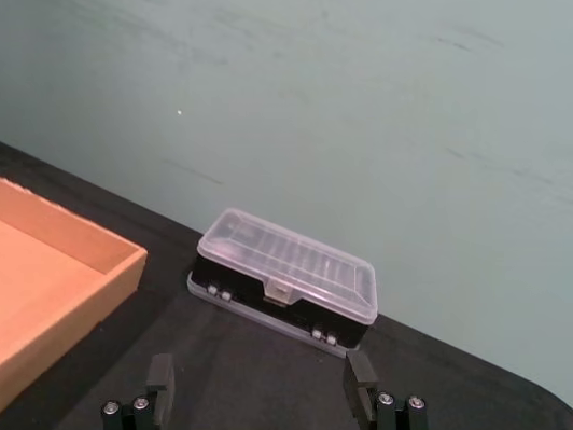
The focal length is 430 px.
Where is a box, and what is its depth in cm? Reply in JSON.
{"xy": [279, 278], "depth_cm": 34.4}
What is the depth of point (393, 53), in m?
0.578
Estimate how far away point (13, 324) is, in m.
0.279
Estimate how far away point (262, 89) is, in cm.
65.7
